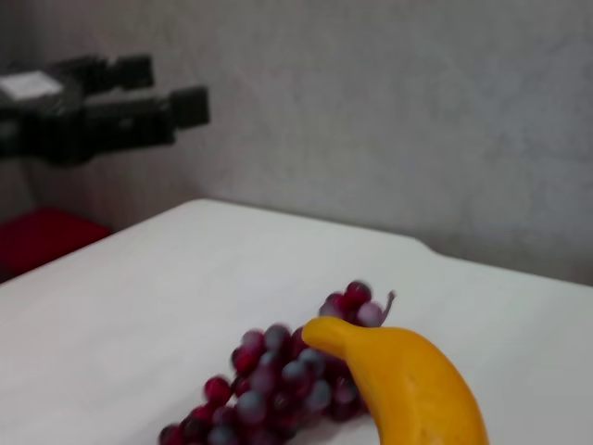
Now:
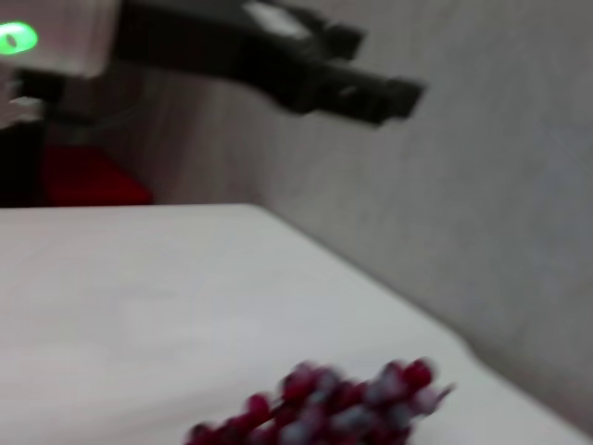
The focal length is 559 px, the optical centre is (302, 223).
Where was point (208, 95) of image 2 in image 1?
hidden
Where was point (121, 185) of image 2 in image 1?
[79, 233]
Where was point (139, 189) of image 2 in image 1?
[97, 229]
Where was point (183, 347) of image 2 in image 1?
[154, 362]
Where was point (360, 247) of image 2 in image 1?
[302, 196]
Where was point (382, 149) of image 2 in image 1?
[280, 96]
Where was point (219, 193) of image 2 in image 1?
[164, 201]
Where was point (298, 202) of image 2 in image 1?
[233, 179]
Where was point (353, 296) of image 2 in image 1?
[309, 244]
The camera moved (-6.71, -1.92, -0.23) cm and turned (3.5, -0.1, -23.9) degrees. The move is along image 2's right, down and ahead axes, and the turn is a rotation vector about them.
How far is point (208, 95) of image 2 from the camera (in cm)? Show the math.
Match in image 1: hidden, so can't triangulate
Depth by eye ≈ 101.0 cm
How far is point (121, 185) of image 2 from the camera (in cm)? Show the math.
Match in image 1: (79, 233)
Lens distortion: small
Corrected for the turn = (79, 233) rotated by (-3.5, 0.1, 23.9) degrees = (89, 175)
Parallax in x = 89 − 121 = -32 px
Pixels from centre = 89 − 302 = -213 px
Depth = (focal length × move right − pixels from centre × move ahead) / parallax = (559 × (-6.71) − (-213) × (-0.23)) / (-32) = (-3750.89 − 48.99) / (-32) = -3799.88 / (-32) = 118.7 cm
